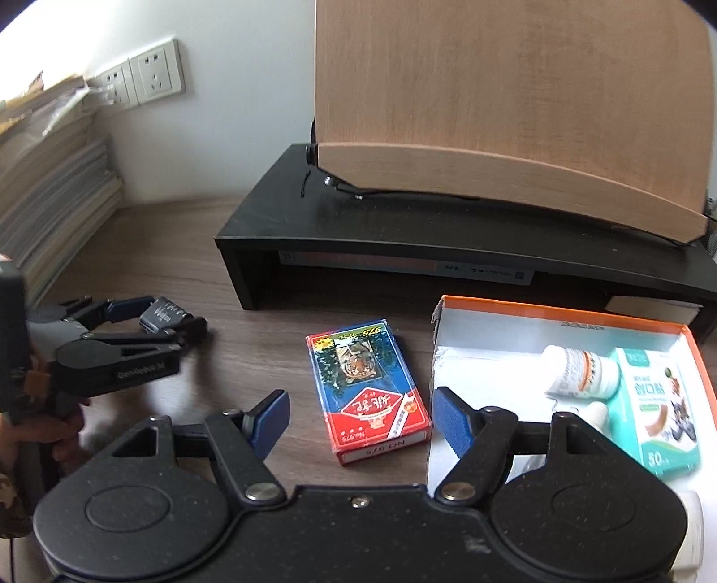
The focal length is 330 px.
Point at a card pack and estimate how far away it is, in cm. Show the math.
Location: (367, 390)
Endpoints: (320, 401), (413, 379)
Apparent size = √((413 − 320)² + (401 − 379)²) = 96 px
Actual size ≈ 5.9 cm
Depth = focal length × actual size / apparent size = 330 × 5.9 / 96 = 20.3 cm
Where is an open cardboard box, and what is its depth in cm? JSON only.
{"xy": [560, 316], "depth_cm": 20.2}
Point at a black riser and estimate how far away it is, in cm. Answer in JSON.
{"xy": [448, 232], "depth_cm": 21.4}
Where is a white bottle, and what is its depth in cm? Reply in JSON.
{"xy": [577, 372], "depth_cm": 18.3}
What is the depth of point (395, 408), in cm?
19.2
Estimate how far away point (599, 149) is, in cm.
19.5
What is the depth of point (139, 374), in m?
0.166
